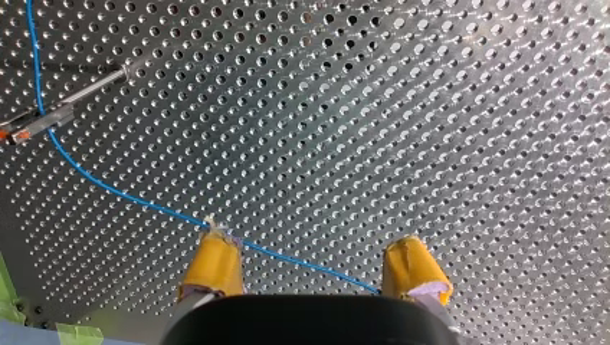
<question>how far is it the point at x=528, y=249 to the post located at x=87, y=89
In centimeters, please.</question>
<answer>The direct distance between the point at x=528, y=249 and the post located at x=87, y=89 works out to 44.5 cm.</answer>
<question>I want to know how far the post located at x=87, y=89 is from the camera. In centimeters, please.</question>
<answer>Looking through the camera, the post located at x=87, y=89 is about 36.6 cm away.</answer>
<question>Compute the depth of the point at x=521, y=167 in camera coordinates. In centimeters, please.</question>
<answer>The range from the camera to the point at x=521, y=167 is 40.6 cm.</answer>
